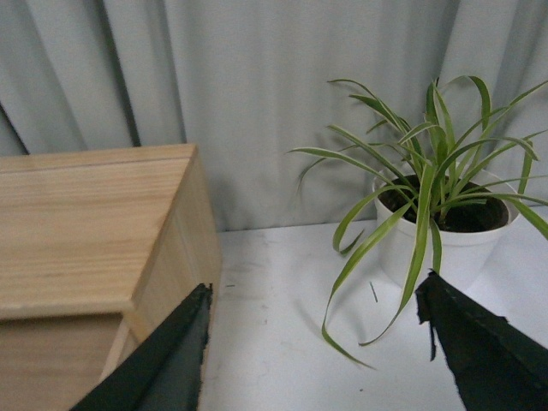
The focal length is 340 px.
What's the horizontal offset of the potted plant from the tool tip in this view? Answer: Right 155 mm
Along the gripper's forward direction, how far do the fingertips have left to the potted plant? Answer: 252 mm
